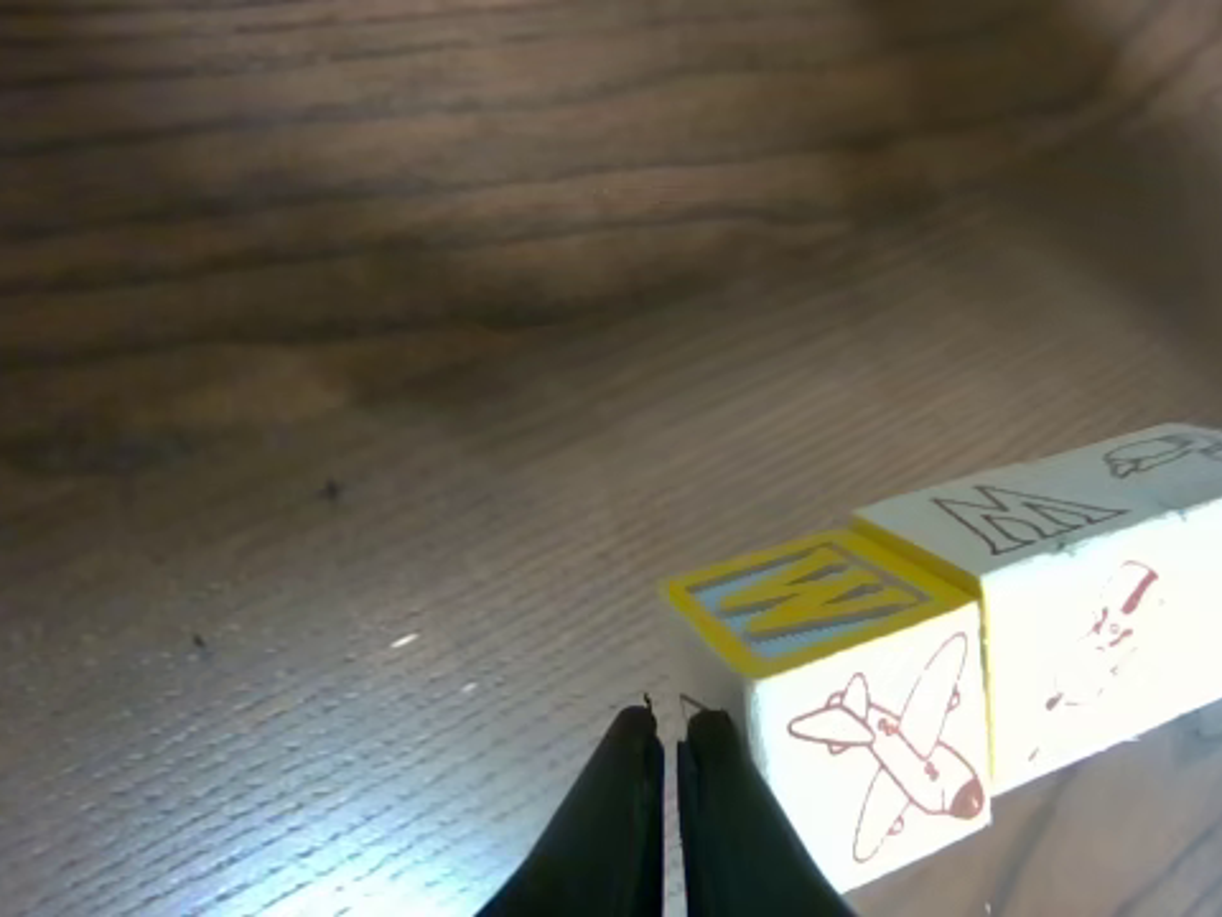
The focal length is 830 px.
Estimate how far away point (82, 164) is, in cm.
15.7
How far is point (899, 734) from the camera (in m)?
0.092
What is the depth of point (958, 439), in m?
0.257
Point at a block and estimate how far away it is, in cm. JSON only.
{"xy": [831, 632], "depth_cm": 9.0}
